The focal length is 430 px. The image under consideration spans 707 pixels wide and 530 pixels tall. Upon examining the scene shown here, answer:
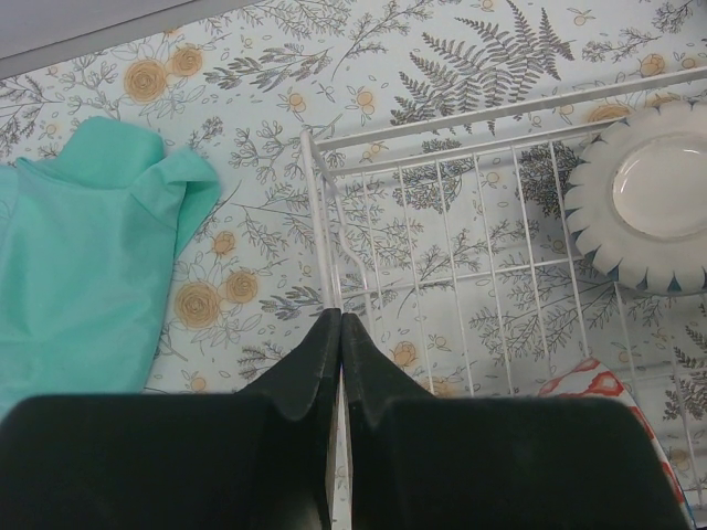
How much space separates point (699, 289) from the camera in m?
0.24

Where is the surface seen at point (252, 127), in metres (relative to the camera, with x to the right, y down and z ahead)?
(-0.078, -0.119, 0.364)

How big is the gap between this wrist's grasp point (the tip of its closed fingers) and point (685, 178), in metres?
0.20

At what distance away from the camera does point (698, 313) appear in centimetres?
31.9

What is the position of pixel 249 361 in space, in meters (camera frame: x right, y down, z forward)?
(-0.078, 0.075, 0.353)

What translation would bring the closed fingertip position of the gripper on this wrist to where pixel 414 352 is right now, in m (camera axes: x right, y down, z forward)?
(0.056, 0.048, 0.190)

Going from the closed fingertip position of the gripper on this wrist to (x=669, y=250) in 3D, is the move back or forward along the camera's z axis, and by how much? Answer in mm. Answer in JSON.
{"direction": "forward", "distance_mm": 75}

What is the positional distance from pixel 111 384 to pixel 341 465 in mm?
300

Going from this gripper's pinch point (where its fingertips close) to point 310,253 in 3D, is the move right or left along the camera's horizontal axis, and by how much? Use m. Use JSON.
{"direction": "left", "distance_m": 0.026}

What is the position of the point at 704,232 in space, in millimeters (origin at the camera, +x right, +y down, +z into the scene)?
(180, -18, 215)

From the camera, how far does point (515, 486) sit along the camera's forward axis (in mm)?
30

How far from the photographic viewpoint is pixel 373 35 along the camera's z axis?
1.172 feet

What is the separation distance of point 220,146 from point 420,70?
0.582 ft

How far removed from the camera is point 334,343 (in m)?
0.11

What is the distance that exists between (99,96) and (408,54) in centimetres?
27.2

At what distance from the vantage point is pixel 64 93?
0.39 m

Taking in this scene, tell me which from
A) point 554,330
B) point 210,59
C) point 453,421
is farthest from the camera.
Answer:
point 210,59

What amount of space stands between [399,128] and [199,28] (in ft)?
0.80

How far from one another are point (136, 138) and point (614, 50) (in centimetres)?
38.3

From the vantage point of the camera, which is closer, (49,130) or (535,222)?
(535,222)

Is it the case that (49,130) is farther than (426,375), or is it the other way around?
(49,130)

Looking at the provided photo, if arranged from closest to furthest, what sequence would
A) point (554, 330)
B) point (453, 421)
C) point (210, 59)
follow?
point (453, 421), point (554, 330), point (210, 59)

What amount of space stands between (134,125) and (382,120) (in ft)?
0.65

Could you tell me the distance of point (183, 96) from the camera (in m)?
0.37

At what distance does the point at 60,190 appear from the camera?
0.32 metres

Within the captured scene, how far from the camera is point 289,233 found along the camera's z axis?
0.35m

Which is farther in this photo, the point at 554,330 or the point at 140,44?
the point at 140,44
